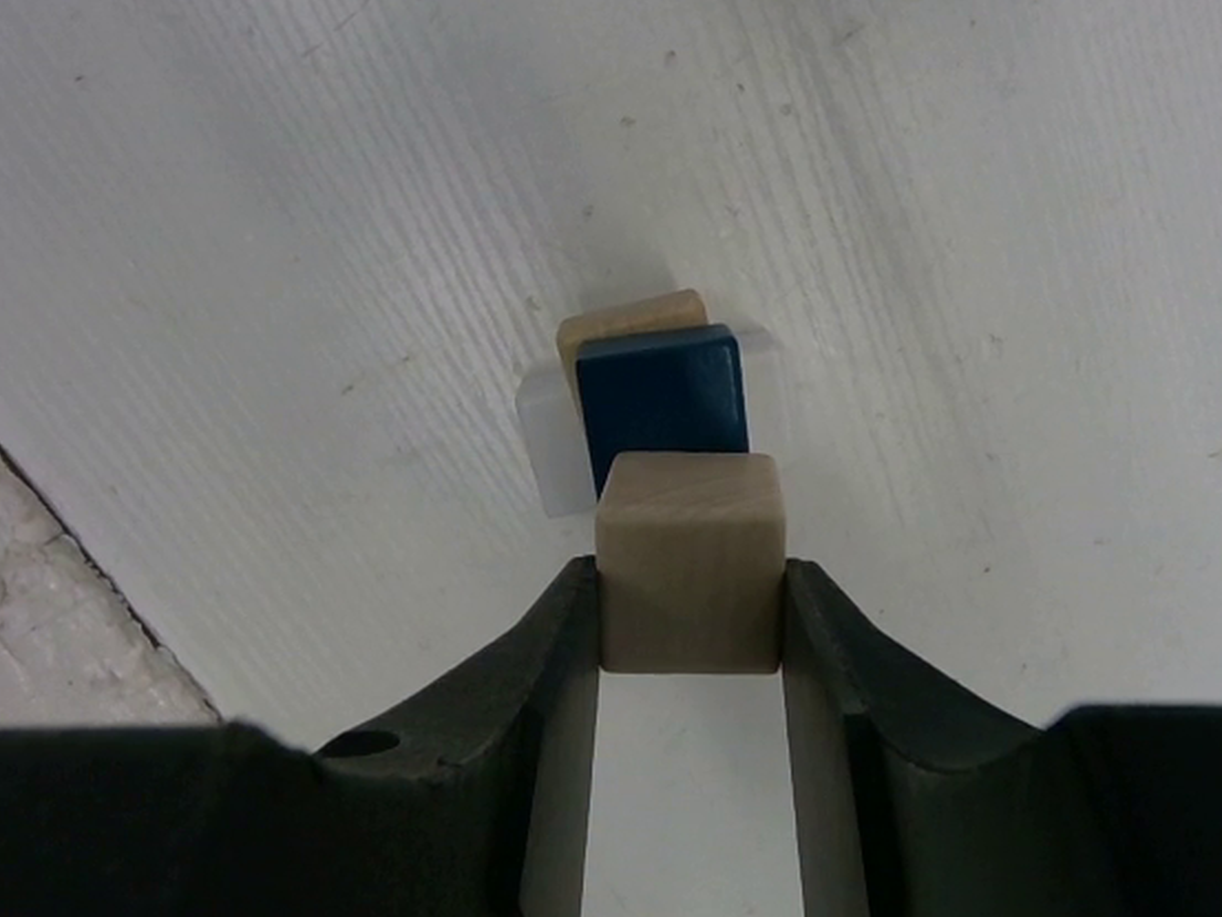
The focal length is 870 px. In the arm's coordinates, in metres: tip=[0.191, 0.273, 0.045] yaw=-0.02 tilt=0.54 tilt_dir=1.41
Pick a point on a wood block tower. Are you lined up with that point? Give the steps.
Wood block tower: pixel (661, 392)
Where the gripper would land: (699, 558)
Offset right in the picture ≈ -0.006 m
Offset up in the picture ≈ 0.026 m
Picture right, in the arm's axes = (cos(yaw), sin(yaw)) = (cos(-0.02), sin(-0.02)) = (1.000, -0.020)
Picture up, in the arm's axes = (-sin(yaw), cos(yaw)) = (0.020, 1.000)
Move = offset right · picture right + offset up · picture up = -0.006 · (1.000, -0.020) + 0.026 · (0.020, 1.000) = (-0.005, 0.026) m
New position = tip + move = (0.191, 0.273) + (-0.005, 0.026) = (0.186, 0.299) m
Distance to move = √((-0.005)² + 0.026²) = 0.026 m
Lined up (within 0.02 m)? 0.026 ≥ 0.02, so no
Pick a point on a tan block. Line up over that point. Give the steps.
Tan block: pixel (626, 323)
Where the gripper would land: (699, 558)
Offset right in the picture ≈ -0.012 m
Offset up in the picture ≈ 0.034 m
Picture right, in the arm's axes = (cos(yaw), sin(yaw)) = (cos(-0.02), sin(-0.02)) = (1.000, -0.020)
Picture up, in the arm's axes = (-sin(yaw), cos(yaw)) = (0.020, 1.000)
Move = offset right · picture right + offset up · picture up = -0.012 · (1.000, -0.020) + 0.034 · (0.020, 1.000) = (-0.011, 0.034) m
New position = tip + move = (0.191, 0.273) + (-0.011, 0.034) = (0.180, 0.307) m
Distance to move = √((-0.011)² + 0.034²) = 0.036 m
Lined up to begin with (within 0.02 m)? 0.036 ≥ 0.02, so no
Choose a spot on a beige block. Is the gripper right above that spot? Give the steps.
Beige block: pixel (688, 551)
Where the gripper would land: (699, 558)
Offset right in the picture ≈ -0.003 m
Offset up in the picture ≈ 0.008 m
Picture right, in the arm's axes = (cos(yaw), sin(yaw)) = (cos(-0.02), sin(-0.02)) = (1.000, -0.020)
Picture up, in the arm's axes = (-sin(yaw), cos(yaw)) = (0.020, 1.000)
Move = offset right · picture right + offset up · picture up = -0.003 · (1.000, -0.020) + 0.008 · (0.020, 1.000) = (-0.003, 0.008) m
New position = tip + move = (0.191, 0.273) + (-0.003, 0.008) = (0.188, 0.281) m
Distance to move = √((-0.003)² + 0.008²) = 0.009 m
Lined up (within 0.02 m)? 0.009 < 0.02, so yes
